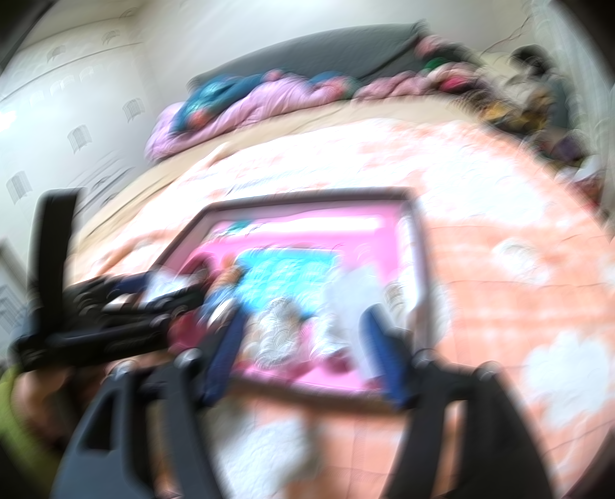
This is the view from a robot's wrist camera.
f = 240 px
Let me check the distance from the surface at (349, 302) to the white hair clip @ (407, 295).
~4.5 centimeters
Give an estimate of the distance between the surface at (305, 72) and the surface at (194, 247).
~188.4 centimeters
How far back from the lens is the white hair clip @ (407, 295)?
~15.3 centimeters
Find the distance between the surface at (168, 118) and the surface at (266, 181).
~159.1 centimeters
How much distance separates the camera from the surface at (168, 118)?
~135.5 centimeters
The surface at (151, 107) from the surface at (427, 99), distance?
~287.6 centimeters
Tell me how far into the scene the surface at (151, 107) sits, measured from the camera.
~198.8 centimeters
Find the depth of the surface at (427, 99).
~94.9 centimeters
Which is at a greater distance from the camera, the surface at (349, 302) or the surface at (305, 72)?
the surface at (305, 72)
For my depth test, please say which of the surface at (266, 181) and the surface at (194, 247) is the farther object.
the surface at (266, 181)
